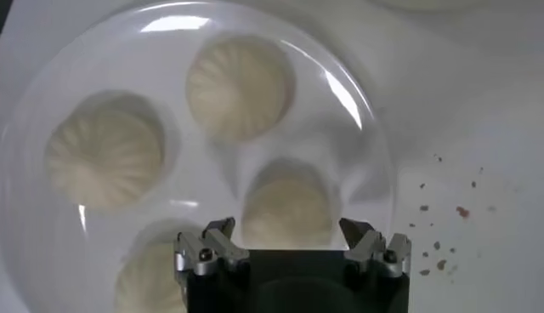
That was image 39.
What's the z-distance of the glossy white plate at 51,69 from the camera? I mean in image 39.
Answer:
Around 21.3 centimeters.
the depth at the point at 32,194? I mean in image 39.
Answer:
Its depth is about 22.8 centimeters.
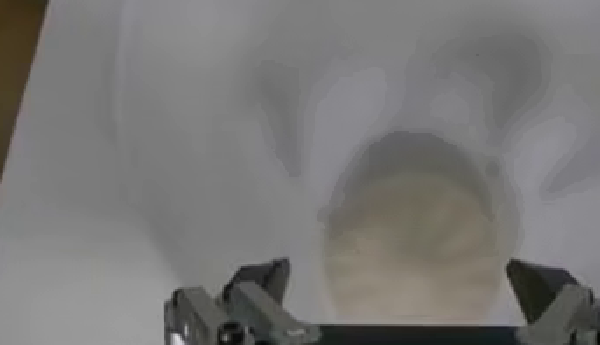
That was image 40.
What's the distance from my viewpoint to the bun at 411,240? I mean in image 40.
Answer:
Somewhere near 26.7 centimeters.
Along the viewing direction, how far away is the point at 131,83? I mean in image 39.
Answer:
Maybe 23.0 centimeters.
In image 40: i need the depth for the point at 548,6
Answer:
I'd say 25.5 centimeters.
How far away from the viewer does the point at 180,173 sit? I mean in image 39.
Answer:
About 24.3 centimeters.
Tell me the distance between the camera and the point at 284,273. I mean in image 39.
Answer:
About 14.5 centimeters from the camera.
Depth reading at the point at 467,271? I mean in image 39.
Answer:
The camera is 28.1 centimeters from the point at 467,271.
